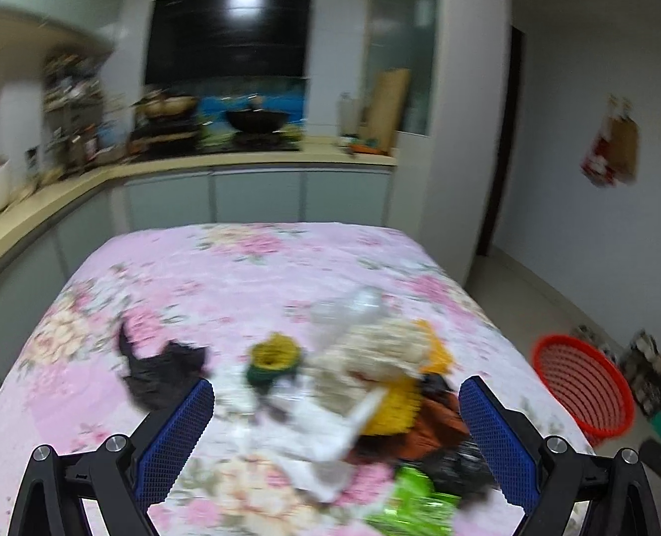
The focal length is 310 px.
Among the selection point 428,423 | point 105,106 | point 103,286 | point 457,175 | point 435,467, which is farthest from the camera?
point 105,106

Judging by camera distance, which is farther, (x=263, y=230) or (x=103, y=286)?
(x=263, y=230)

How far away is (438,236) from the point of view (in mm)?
1153

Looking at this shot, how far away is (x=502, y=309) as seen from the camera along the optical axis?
163.6 cm

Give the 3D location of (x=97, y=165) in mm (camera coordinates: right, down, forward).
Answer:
(-1080, -511, 1065)

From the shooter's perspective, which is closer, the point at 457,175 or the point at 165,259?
the point at 165,259

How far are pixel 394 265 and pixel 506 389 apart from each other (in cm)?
26.5

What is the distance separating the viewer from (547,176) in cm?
175.8

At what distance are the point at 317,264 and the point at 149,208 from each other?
94.6 centimetres

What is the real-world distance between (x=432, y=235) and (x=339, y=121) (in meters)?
0.898

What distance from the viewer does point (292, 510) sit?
14.6 centimetres

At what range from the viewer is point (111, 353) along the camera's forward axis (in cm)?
25.2

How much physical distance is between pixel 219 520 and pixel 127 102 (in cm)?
181.9

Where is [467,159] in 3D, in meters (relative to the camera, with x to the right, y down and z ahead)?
(0.513, -0.421, 1.026)

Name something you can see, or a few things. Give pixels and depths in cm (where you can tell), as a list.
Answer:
- kitchen counter (36, 205)
- green wrapper (414, 518): 13.0 cm
- black bag scrap (160, 369): 22.4 cm
- yellow foam net (395, 409)
- pink floral cloth (244, 274): 41.7 cm

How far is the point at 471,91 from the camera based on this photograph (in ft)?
2.962

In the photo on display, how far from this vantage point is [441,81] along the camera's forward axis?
869mm

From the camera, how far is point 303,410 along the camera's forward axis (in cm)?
19.9
